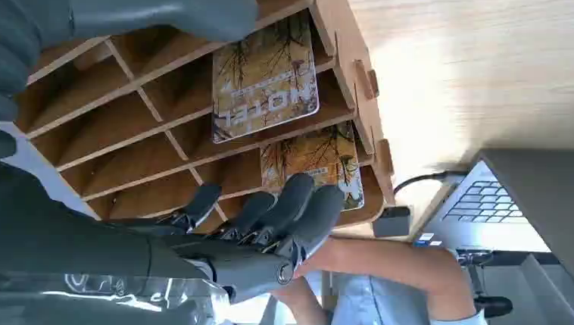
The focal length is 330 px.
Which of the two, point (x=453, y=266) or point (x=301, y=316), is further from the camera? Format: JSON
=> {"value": "point (x=301, y=316)"}
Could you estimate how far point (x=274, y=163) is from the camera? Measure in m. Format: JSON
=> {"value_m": 0.221}
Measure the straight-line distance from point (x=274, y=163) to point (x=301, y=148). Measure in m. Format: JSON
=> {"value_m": 0.020}
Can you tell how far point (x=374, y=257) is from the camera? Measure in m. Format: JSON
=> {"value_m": 0.508}
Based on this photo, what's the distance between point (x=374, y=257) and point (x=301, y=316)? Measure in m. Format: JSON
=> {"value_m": 0.266}
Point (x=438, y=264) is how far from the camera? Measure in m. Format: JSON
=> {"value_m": 0.521}
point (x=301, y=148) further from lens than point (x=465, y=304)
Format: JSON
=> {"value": false}
